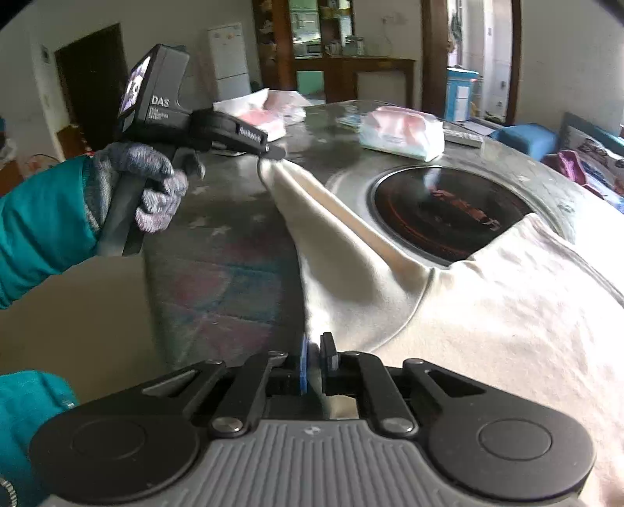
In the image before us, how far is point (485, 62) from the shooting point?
2.637 meters

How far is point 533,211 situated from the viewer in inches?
11.52

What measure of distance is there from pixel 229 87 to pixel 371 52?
7.407 ft

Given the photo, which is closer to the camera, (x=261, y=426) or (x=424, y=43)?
(x=261, y=426)

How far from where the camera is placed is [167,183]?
21.7 centimetres

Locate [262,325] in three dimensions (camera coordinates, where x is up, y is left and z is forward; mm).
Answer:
(-38, 35, 203)

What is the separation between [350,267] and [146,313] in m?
0.173

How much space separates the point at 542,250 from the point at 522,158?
0.318 m

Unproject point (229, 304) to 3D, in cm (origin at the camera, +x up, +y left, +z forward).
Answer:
(-2.4, 6.4, 21.9)

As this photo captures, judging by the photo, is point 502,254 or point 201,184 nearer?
point 502,254

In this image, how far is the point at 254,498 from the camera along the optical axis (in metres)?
0.040

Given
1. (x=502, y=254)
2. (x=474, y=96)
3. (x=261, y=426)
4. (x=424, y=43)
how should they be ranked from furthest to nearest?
(x=474, y=96), (x=424, y=43), (x=502, y=254), (x=261, y=426)

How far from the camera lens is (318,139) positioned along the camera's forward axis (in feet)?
1.548

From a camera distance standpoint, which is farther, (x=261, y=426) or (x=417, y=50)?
(x=417, y=50)

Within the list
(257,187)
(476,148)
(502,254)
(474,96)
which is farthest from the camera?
(474,96)

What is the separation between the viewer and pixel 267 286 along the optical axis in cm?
23.0

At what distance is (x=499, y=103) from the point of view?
2.965 metres

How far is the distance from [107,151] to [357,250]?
228 mm

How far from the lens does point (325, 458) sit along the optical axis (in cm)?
4.9

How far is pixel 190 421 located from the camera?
0.057 metres

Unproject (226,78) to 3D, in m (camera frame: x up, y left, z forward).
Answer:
(2.738, 1.208, 3.314)

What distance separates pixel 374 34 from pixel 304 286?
287.3cm

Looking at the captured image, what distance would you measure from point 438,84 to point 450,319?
8.372 feet
